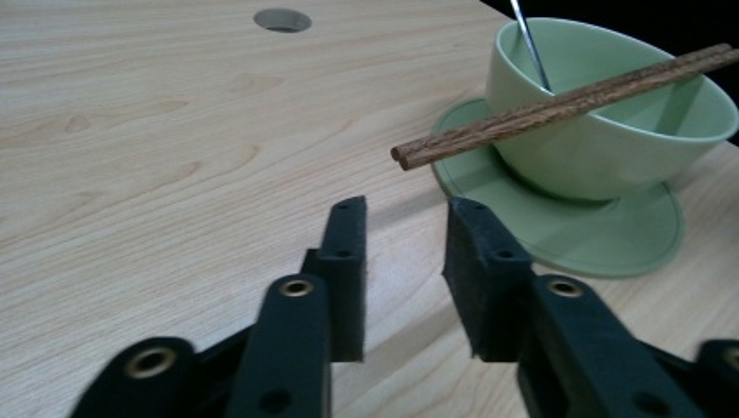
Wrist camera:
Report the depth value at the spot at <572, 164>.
182 mm

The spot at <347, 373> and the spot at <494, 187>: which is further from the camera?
The spot at <494, 187>

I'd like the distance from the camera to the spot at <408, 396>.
140 mm

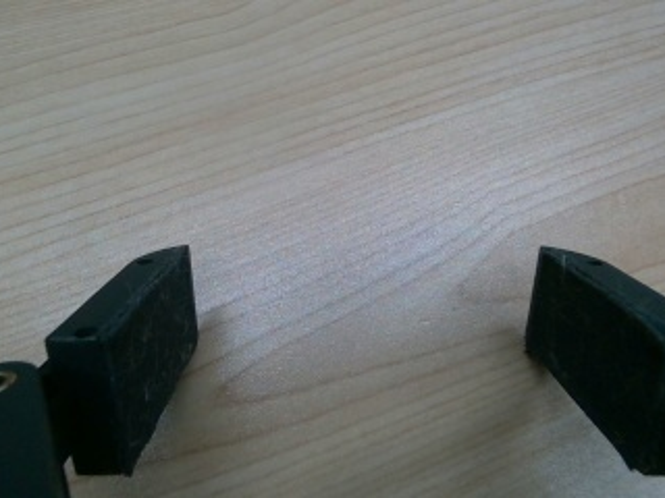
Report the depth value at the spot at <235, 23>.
158 mm

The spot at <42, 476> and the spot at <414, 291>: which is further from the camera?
The spot at <414, 291>

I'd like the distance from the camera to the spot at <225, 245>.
117 mm

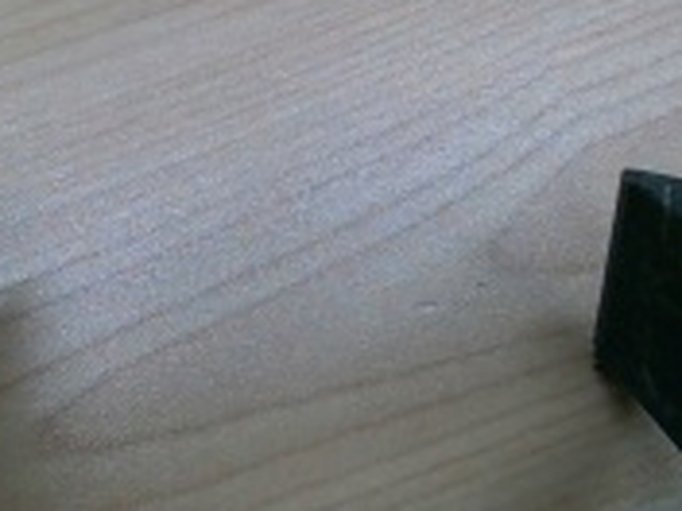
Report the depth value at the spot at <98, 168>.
113 mm

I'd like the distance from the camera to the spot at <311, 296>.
111 mm

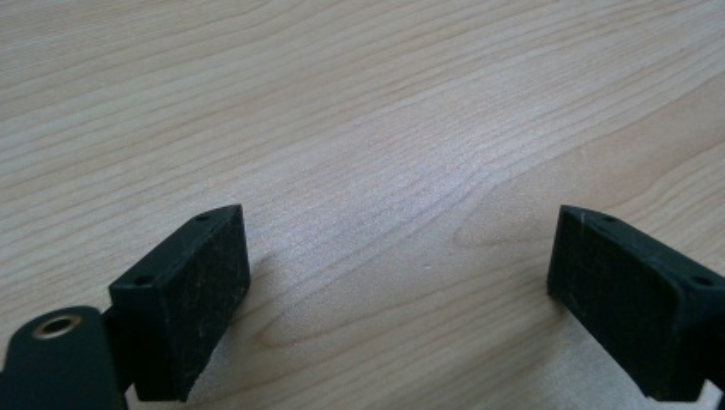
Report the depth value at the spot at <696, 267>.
62 mm

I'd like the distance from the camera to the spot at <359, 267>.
106 mm

